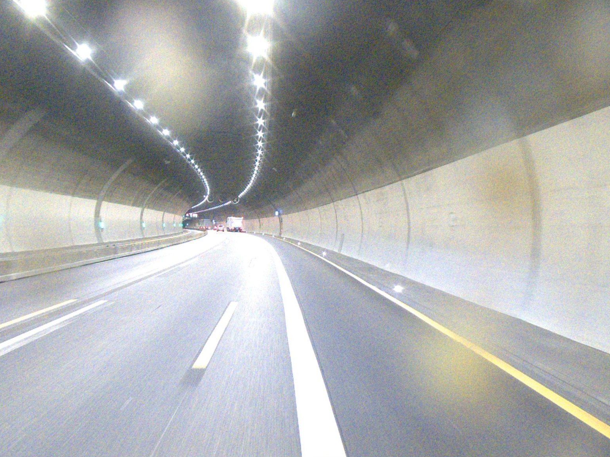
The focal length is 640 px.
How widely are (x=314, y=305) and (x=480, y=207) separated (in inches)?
163

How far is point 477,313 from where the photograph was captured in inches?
459

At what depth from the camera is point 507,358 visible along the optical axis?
757cm

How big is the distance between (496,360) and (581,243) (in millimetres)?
2688

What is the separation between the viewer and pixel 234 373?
679cm

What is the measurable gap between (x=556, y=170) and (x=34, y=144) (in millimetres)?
25414

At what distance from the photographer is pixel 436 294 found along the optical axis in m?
15.1

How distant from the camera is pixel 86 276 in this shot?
18.9 metres

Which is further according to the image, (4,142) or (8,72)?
(4,142)

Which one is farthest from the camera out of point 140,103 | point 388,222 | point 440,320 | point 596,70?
point 140,103

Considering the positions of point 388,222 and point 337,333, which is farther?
point 388,222

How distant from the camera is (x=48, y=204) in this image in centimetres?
3535

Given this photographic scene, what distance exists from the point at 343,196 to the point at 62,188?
16364mm

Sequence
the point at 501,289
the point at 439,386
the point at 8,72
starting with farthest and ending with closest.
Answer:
the point at 8,72 → the point at 501,289 → the point at 439,386

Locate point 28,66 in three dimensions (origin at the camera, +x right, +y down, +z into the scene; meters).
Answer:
(-9.84, -5.48, 22.44)

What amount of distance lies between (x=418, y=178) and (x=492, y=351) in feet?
36.0

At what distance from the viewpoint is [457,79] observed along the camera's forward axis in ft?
39.9

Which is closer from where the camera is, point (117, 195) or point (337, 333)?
point (337, 333)

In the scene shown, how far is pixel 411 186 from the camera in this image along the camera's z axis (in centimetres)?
1983

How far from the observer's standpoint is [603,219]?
28.5 ft

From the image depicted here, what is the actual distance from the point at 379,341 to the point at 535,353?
2.04 metres

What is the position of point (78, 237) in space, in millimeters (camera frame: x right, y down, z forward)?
(-14654, 576, 40998)

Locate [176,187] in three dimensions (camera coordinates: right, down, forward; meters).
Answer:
(-15.92, -4.85, 78.40)
